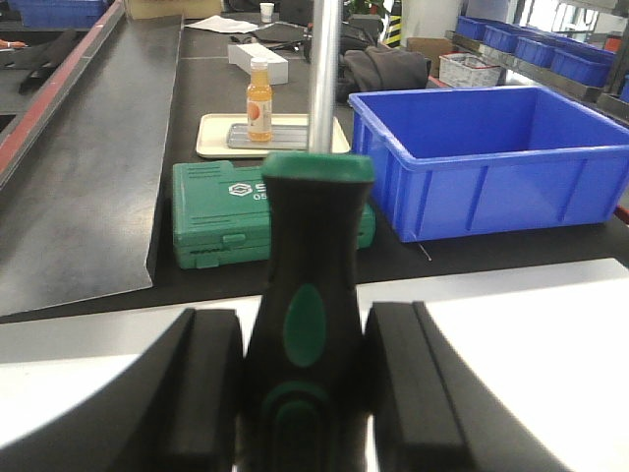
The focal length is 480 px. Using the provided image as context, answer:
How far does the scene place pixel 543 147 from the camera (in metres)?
1.135

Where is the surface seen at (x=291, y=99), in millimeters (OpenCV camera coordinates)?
(-43, -366, 1549)

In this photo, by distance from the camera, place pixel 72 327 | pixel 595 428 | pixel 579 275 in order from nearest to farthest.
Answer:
pixel 595 428 < pixel 72 327 < pixel 579 275

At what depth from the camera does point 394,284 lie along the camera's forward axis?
33.55 inches

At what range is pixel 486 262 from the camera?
894 millimetres

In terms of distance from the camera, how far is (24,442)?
0.071 m

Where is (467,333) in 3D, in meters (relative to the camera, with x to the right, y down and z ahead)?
(0.252, 0.186, 0.760)

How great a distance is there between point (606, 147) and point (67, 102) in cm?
132.4

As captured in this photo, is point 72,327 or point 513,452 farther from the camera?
point 72,327

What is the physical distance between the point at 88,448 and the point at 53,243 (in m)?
0.845

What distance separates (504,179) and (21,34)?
2501 mm

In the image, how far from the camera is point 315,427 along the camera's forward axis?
10.1cm

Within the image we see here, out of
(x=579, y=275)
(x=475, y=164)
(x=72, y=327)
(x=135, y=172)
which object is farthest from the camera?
(x=135, y=172)

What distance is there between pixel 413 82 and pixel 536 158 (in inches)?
29.75

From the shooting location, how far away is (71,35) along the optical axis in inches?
89.39

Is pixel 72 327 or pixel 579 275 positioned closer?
pixel 72 327

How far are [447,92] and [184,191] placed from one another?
62.3 cm

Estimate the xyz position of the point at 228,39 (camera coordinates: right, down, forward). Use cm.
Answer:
(-34.3, -78.5, 218.7)

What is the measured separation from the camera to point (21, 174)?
1.006m

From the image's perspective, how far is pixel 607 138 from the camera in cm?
96.4

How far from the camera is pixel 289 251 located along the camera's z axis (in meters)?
0.103

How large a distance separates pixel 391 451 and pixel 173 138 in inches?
49.53

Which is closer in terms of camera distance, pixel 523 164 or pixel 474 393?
pixel 474 393
